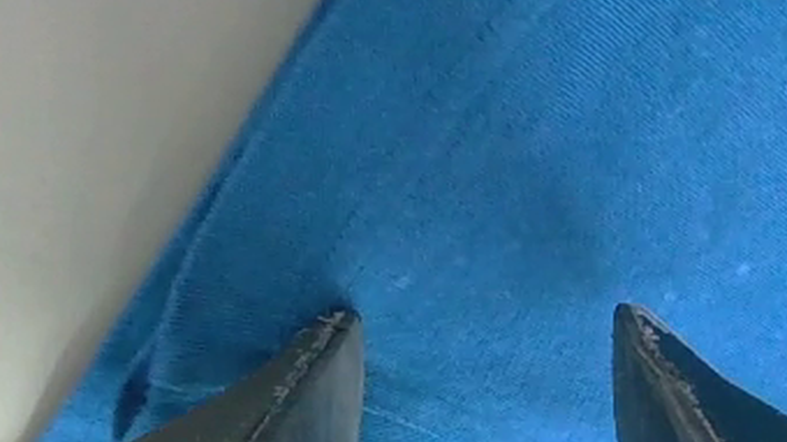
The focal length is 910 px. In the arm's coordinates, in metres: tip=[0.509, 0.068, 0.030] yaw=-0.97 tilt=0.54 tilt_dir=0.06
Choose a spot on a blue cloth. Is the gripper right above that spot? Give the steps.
Blue cloth: at (582, 84)
Where the gripper would land: (468, 302)
Error right in the image ~ 0.020 m
Error up in the image ~ 0.037 m
Image right, in the arm's axes = (cos(yaw), sin(yaw)) = (cos(-0.97), sin(-0.97)) = (0.565, -0.825)
Image up, in the arm's axes = (-sin(yaw), cos(yaw)) = (0.825, 0.565)
Move = error right * image right + error up * image up = 0.020 * (0.565, -0.825) + 0.037 * (0.825, 0.565) = (0.042, 0.004) m
Goal = tip + move = (0.509, 0.068) + (0.042, 0.004) = (0.551, 0.072) m
Distance to move = sqrt(0.042**2 + 0.004**2) = 0.042 m
Lined up (within 0.02 m)? 0.042 >= 0.02, so no
